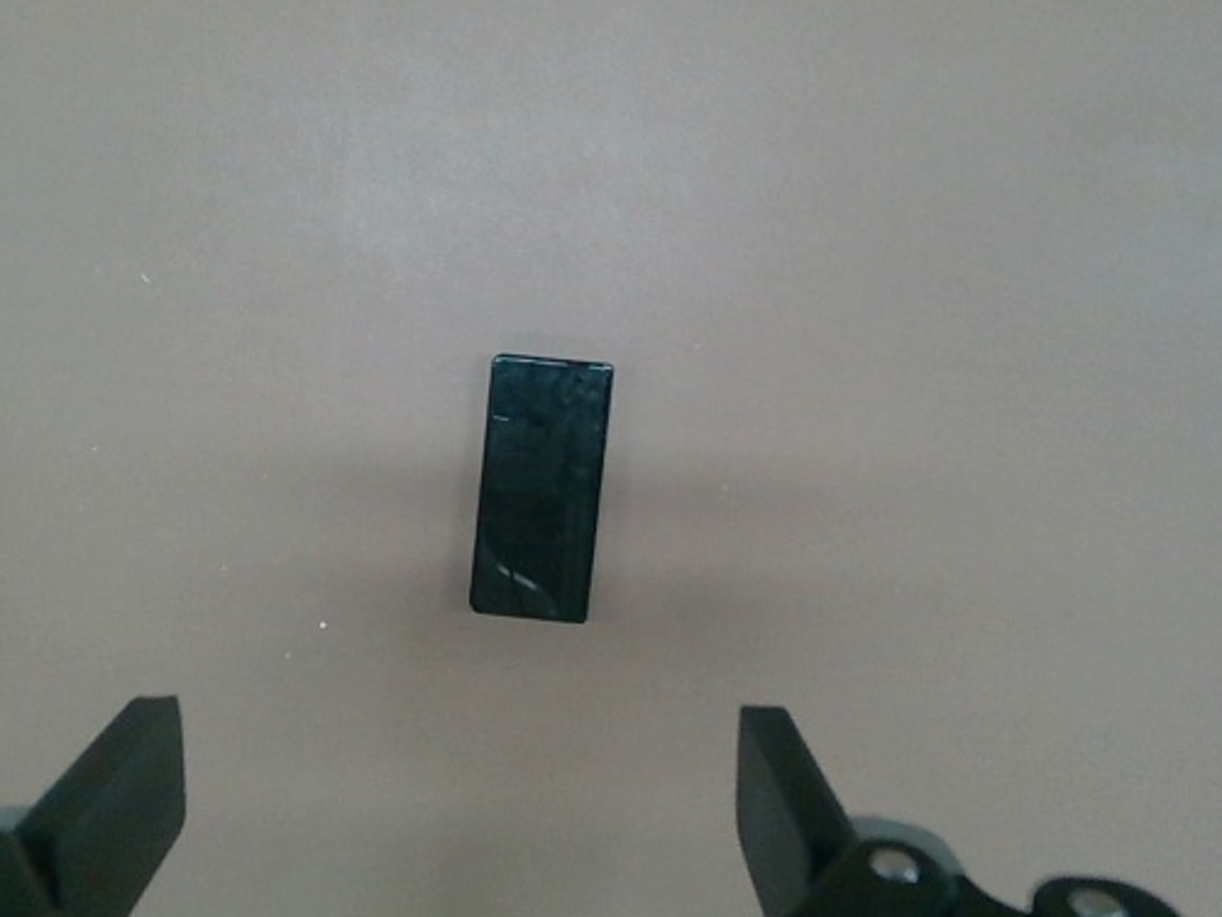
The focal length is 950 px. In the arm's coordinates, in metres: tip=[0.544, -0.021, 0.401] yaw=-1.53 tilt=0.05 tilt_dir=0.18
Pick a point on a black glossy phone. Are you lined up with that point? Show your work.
Black glossy phone: pixel (551, 404)
Spot straight below the gripper: (511, 439)
Offset right in the picture ≈ 0.023 m
Offset up in the picture ≈ 0.021 m
Picture right, in the arm's axes = (cos(yaw), sin(yaw)) = (cos(-1.53), sin(-1.53)) = (0.041, -0.999)
Picture up, in the arm's axes = (-sin(yaw), cos(yaw)) = (0.999, 0.041)
Move = offset right × picture right + offset up × picture up = 0.023 × (0.041, -0.999) + 0.021 × (0.999, 0.041) = (0.022, -0.022) m
Target = tip + move = (0.544, -0.021) + (0.022, -0.022) = (0.566, -0.043) m
Length of the move = √(0.022² + (-0.022)²) = 0.031 m
Lined up (within 0.02 m)? 0.031 ≥ 0.02, so no
